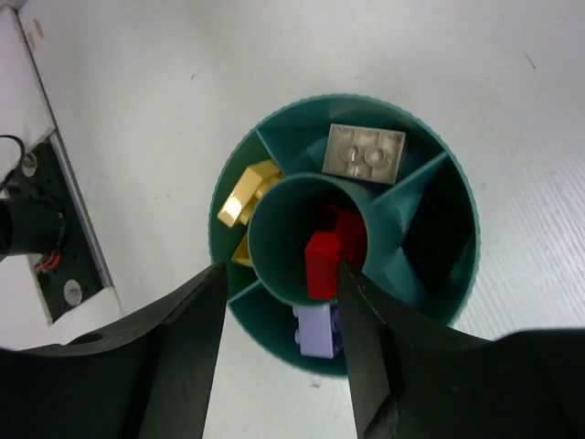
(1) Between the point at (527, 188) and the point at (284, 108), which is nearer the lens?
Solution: the point at (284, 108)
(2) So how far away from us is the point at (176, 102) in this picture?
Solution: 35.0 cm
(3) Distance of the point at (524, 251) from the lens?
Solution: 23.1 cm
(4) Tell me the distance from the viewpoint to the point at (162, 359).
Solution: 7.5 cm
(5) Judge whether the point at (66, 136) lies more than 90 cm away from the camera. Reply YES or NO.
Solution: NO
